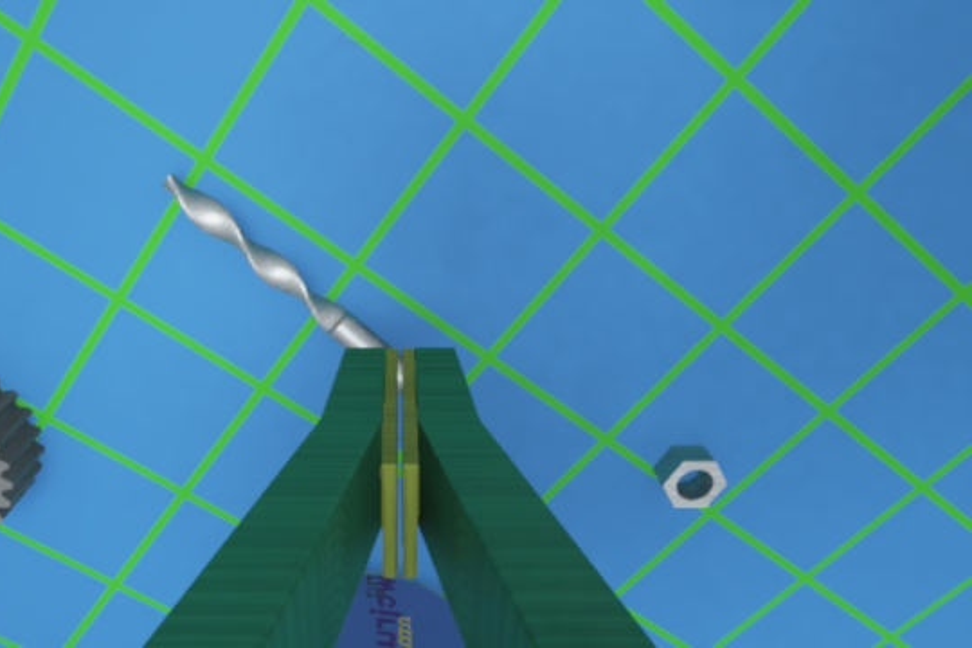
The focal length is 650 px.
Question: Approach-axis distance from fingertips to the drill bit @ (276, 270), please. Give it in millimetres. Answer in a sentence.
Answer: Moving straight along its axis, the tool tip reaches the level of the drill bit @ (276, 270) after 44 millimetres.

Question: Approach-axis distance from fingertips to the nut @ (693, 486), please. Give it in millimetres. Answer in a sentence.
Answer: Moving straight along its axis, the tool tip reaches the level of the nut @ (693, 486) after 46 millimetres.

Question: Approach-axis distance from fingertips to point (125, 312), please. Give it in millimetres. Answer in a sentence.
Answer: Moving straight along its axis, the tool tip reaches the level of point (125, 312) after 49 millimetres.

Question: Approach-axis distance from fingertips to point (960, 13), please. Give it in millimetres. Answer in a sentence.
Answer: Moving straight along its axis, the tool tip reaches the level of point (960, 13) after 54 millimetres.

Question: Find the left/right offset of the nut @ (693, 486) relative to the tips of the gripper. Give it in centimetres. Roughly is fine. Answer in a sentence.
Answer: The TCP must translate sideways to align with the nut @ (693, 486), by 9 centimetres to the right.

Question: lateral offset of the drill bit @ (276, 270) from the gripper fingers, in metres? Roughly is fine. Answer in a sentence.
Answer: Compared with the fingertips, the drill bit @ (276, 270) sits off to the side by 0.03 metres to the left.

